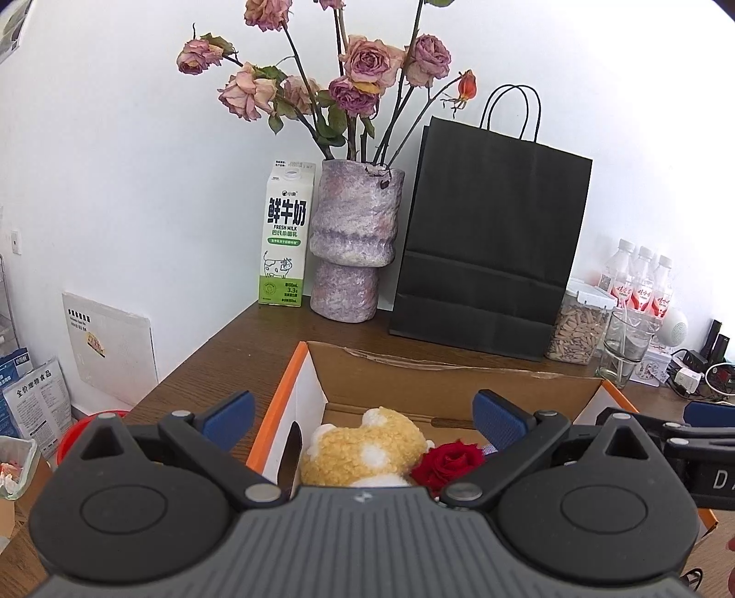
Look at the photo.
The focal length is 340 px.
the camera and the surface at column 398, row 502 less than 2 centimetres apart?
No

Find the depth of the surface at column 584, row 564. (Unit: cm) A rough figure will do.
3 centimetres

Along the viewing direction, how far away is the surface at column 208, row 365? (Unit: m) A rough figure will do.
0.37 metres

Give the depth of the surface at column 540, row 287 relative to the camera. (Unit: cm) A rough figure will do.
46 centimetres

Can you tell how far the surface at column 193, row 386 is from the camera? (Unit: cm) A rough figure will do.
33 centimetres

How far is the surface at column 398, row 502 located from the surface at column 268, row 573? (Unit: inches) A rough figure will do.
1 inch

